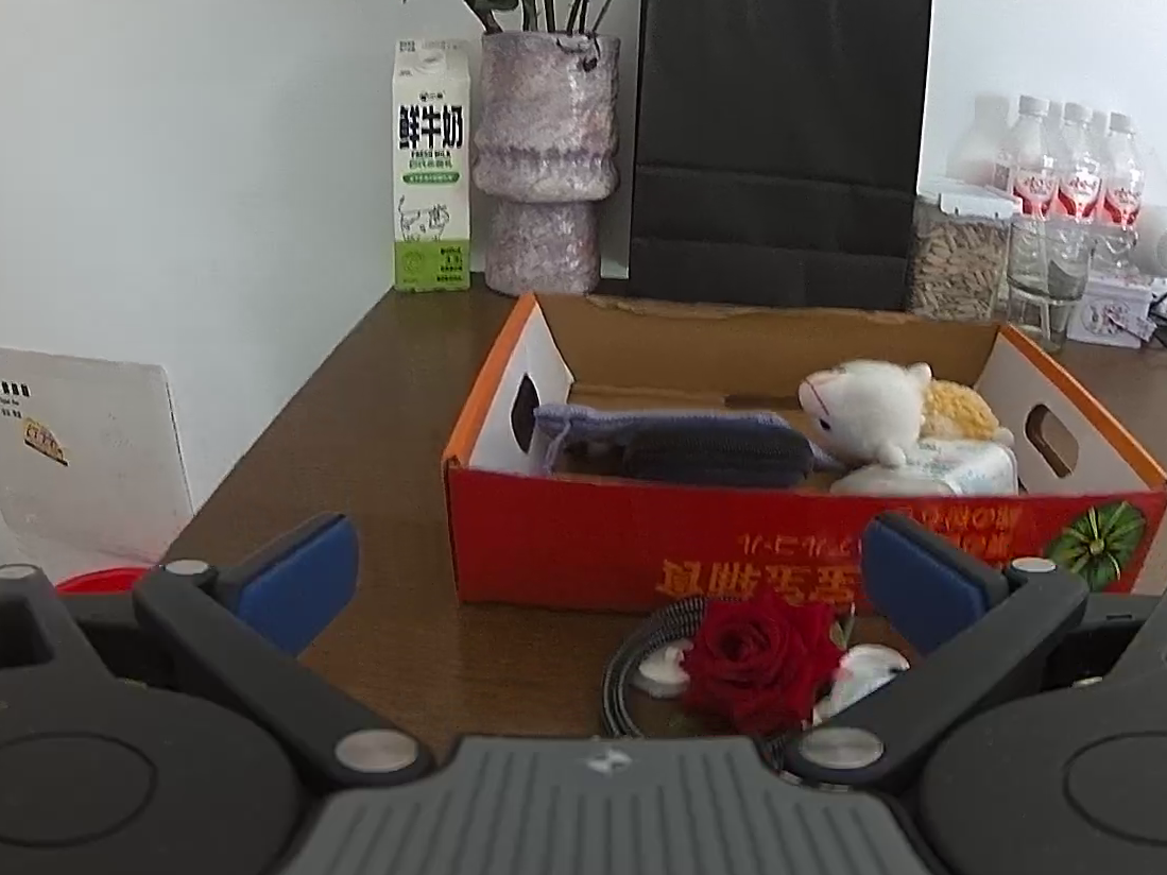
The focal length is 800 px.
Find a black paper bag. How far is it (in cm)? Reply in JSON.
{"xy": [777, 123], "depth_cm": 66.7}
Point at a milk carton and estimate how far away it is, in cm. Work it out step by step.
Position in the image: (430, 166)
Edges: (392, 166), (468, 166)
Size in pixels = 468 - 392 = 76 px
Real size ≈ 7.1 cm
Depth = focal length * real size / size in pixels = 800 * 7.1 / 76 = 74.7 cm
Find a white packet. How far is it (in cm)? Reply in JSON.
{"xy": [937, 467], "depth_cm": 34.7}
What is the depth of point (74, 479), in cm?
95.5
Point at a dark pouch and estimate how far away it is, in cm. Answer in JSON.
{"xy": [691, 448], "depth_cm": 29.1}
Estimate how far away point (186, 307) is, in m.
0.862
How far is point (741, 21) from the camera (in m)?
0.647
